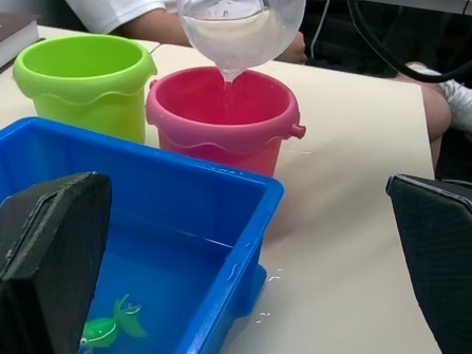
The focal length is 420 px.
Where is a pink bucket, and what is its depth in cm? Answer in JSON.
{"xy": [187, 108], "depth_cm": 33.2}
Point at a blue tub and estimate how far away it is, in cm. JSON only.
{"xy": [189, 219], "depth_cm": 27.0}
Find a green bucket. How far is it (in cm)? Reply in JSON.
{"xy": [105, 93], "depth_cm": 31.5}
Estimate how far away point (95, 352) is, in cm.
21.7
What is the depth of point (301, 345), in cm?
24.7
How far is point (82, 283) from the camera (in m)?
0.08
